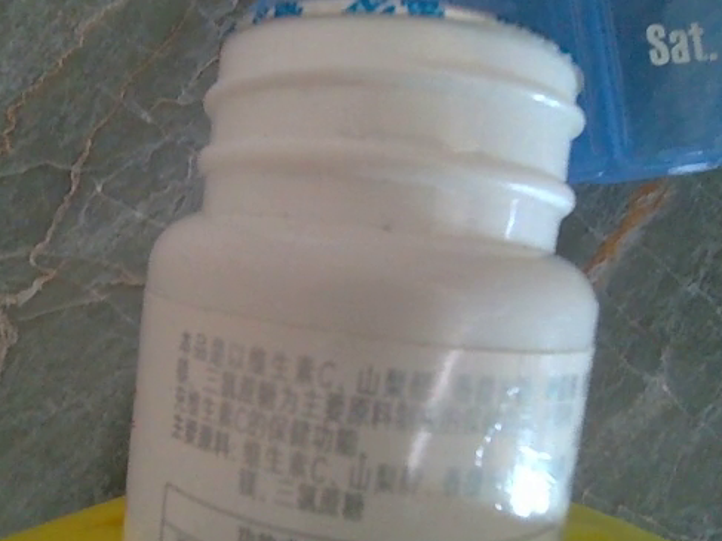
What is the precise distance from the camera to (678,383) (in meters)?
0.127

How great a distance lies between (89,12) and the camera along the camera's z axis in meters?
0.110

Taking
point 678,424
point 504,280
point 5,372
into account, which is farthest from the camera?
point 678,424

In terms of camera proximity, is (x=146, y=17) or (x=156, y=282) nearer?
(x=156, y=282)

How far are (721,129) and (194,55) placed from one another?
9.6 centimetres

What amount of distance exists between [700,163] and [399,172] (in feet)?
0.254

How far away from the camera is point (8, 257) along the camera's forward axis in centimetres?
10.4

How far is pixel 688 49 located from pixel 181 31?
3.63 inches

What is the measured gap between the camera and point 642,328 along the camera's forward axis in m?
0.126

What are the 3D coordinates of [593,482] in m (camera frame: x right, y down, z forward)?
(0.048, 0.044, 0.122)

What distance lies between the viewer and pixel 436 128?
54 mm

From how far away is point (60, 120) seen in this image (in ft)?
0.352

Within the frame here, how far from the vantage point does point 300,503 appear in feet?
0.165

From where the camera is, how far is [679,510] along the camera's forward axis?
0.125 m

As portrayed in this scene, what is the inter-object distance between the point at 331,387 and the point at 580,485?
0.303 ft

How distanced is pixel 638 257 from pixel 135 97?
107mm

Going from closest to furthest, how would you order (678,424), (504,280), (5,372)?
1. (504,280)
2. (5,372)
3. (678,424)

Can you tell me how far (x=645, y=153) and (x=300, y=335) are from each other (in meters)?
0.080

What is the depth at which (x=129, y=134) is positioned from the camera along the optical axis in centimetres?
11.0

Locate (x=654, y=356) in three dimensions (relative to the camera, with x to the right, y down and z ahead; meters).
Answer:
(0.061, 0.018, 0.126)

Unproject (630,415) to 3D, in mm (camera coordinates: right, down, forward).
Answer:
(56, 30, 124)

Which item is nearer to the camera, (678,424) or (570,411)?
(570,411)

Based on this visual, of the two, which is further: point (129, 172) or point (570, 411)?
point (129, 172)
